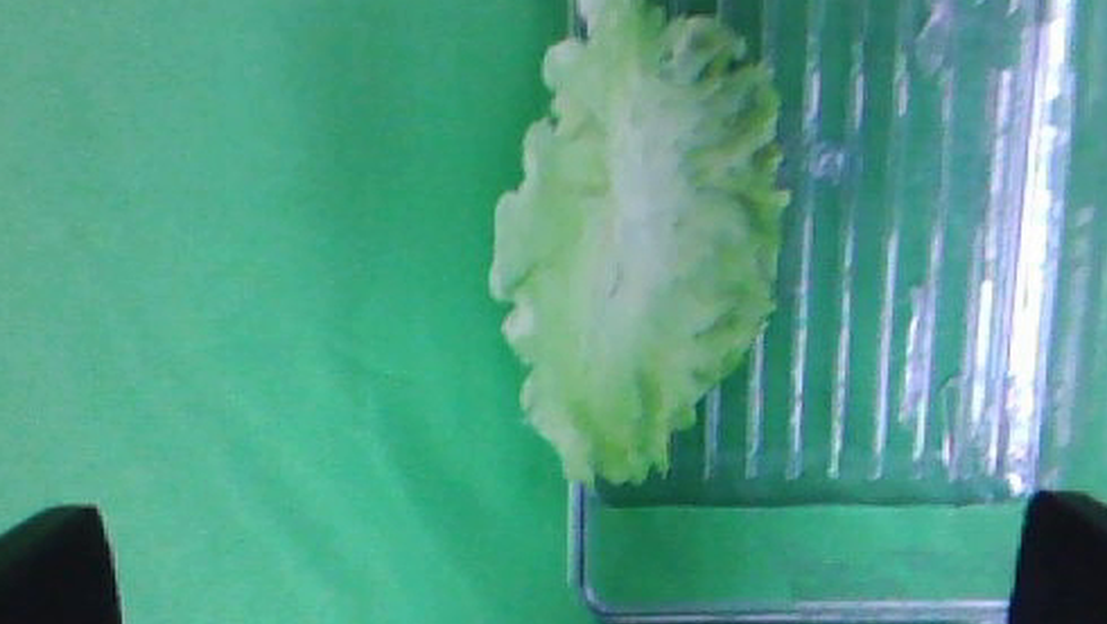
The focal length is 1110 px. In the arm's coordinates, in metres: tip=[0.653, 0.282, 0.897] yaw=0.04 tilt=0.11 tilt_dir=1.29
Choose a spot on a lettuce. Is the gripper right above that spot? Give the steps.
Lettuce: at (638, 234)
Spot straight below the gripper: (540, 348)
Offset right in the picture ≈ 0.023 m
Offset up in the picture ≈ 0.009 m
Picture right, in the arm's axes = (cos(yaw), sin(yaw)) = (cos(0.04), sin(0.04)) = (0.999, 0.040)
Picture up, in the arm's axes = (-sin(yaw), cos(yaw)) = (-0.040, 0.999)
Move = offset right * picture right + offset up * picture up = 0.023 * (0.999, 0.040) + 0.009 * (-0.040, 0.999) = (0.023, 0.010) m
Goal = tip + move = (0.653, 0.282) + (0.023, 0.010) = (0.676, 0.292) m
Length of the move = sqrt(0.023^2 + 0.010^2) = 0.025 m
Lined up (within 0.02 m)? 0.025 >= 0.02, so no
